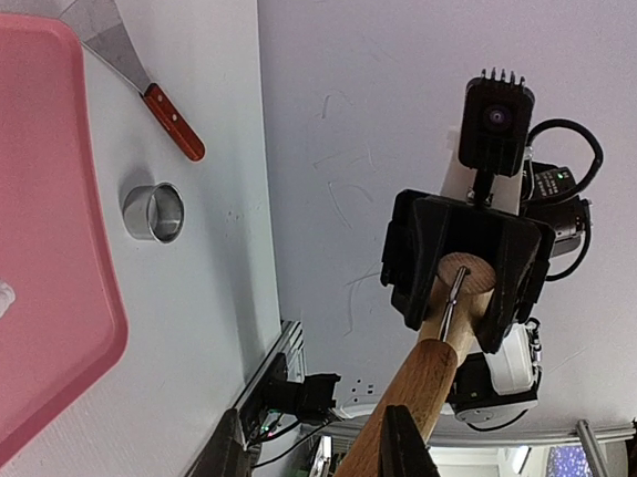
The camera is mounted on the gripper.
Prompt: nearer the camera? the spot at pixel 308,131 or the spot at pixel 494,400
Response: the spot at pixel 494,400

Prompt: What's the straight distance from the spot at pixel 515,427 over to the spot at pixel 494,400?
Response: 17.9 inches

Prompt: depth of the spot at pixel 543,338
Response: 26.4 inches

Prompt: The spot at pixel 394,343: more than 50 inches from the lens or not?
Response: no

